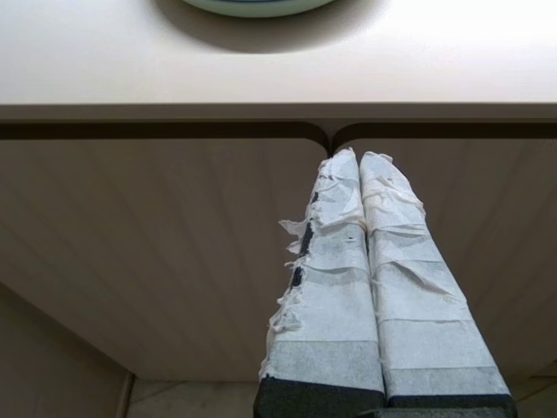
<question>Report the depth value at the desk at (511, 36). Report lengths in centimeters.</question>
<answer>34.3 centimeters</answer>
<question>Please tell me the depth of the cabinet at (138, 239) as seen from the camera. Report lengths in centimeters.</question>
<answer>51.7 centimeters</answer>
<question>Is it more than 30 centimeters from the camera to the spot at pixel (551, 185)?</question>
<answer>yes</answer>
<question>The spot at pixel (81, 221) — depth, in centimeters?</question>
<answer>48.3 centimeters</answer>
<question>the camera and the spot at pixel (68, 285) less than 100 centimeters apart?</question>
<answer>yes</answer>
